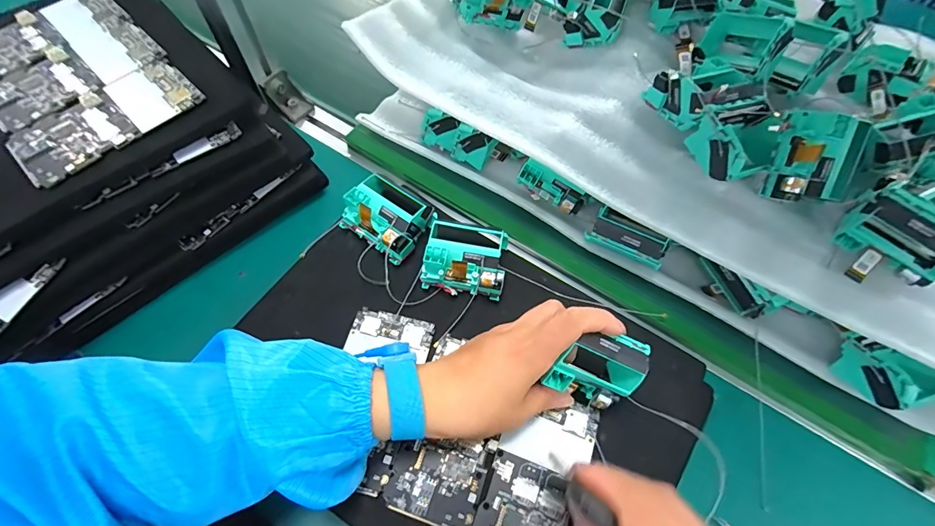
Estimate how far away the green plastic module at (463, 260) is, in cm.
36.2
